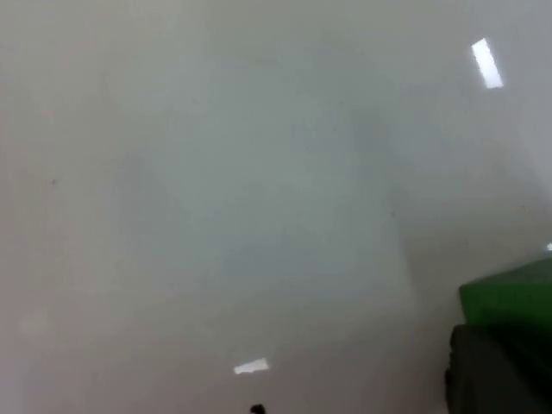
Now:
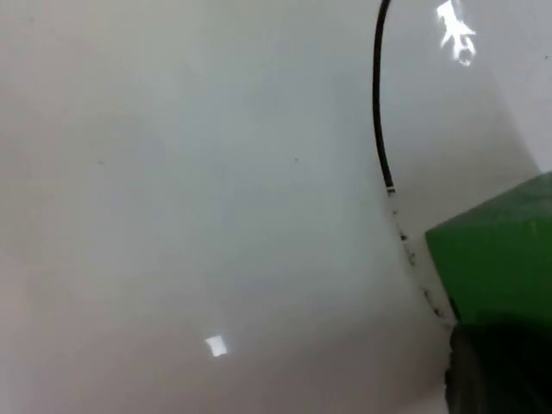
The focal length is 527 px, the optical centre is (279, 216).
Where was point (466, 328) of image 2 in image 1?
on the gripper
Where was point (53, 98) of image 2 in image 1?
[339, 166]
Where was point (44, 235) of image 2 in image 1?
[342, 275]
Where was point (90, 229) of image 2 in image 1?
[371, 270]
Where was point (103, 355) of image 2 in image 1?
[388, 374]
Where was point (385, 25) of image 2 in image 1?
out of view
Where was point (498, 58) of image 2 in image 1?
out of view
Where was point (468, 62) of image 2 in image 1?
out of view
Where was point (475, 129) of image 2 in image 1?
out of view
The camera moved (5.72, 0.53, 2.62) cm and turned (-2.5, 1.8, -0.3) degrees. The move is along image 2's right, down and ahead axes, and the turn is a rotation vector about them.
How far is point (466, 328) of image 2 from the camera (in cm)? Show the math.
Same point in image 1: it moves with the camera, so can't triangulate
Depth ~ 11.4 cm
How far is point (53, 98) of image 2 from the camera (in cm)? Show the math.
Same point in image 1: (339, 166)
Lens distortion: small
Without the rotation = (339, 166) rotated by (2.5, -1.8, 0.3) degrees = (323, 143)
Disparity in x = 323 - 53 = 270 px
Pixels from centre = 323 - 279 = 44 px
Depth = (focal length * move right - pixels from centre * move ahead) / disparity = (527 * 5.72 - 44 * 2.62) / 270 = (3014.44 - 115.28) / 270 = 2899.16 / 270 = 10.7 cm
